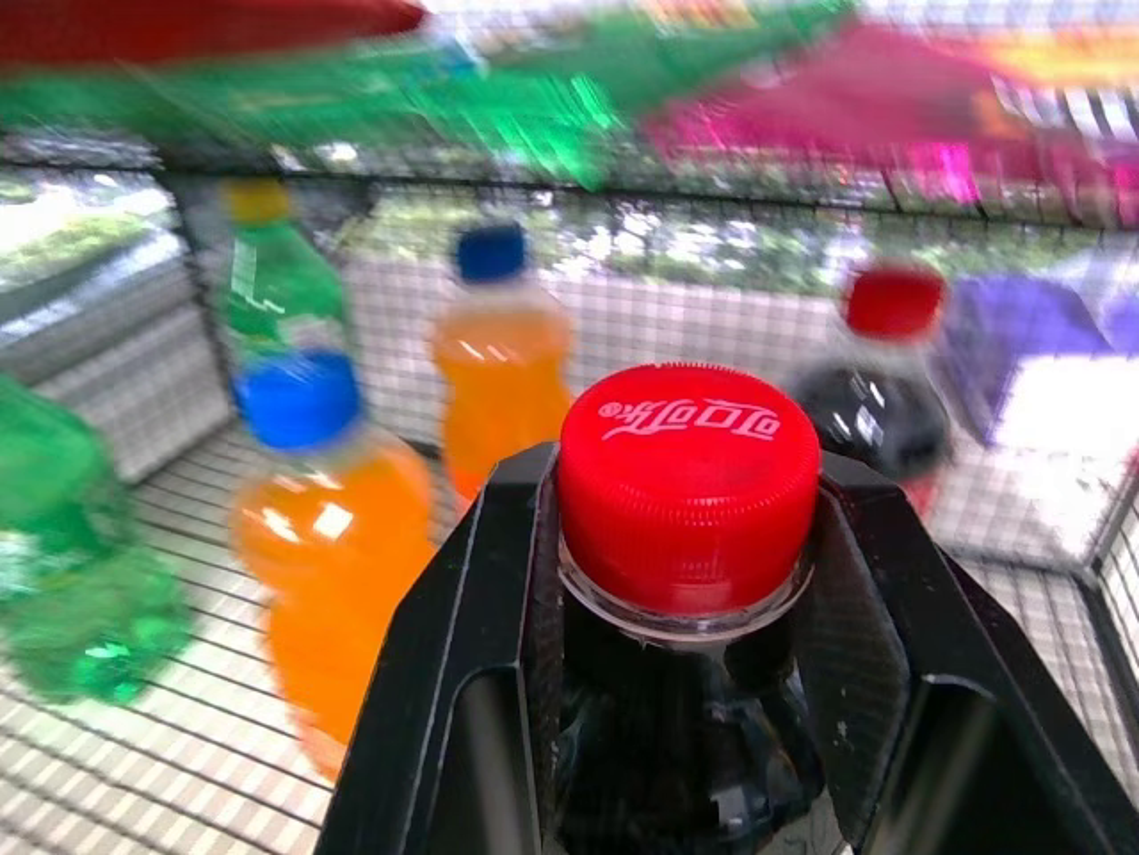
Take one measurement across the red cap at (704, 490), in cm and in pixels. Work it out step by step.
Physical span ≈ 2.7 cm
Edges: (560, 483), (816, 496)
Span in pixels = √((816 - 560)² + (496 - 483)²) = 256 px
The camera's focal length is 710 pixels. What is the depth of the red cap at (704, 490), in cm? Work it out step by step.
Depth = focal length × physical span / span in pixels = 710 × 2.7 / 256 = 7.5 cm
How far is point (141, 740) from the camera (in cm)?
28.1
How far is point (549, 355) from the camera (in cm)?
30.8
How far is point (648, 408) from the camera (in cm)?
8.2
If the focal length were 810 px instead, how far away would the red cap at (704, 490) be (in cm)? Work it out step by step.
Depth = focal length × physical span / span in pixels = 810 × 2.7 / 256 = 8.5 cm
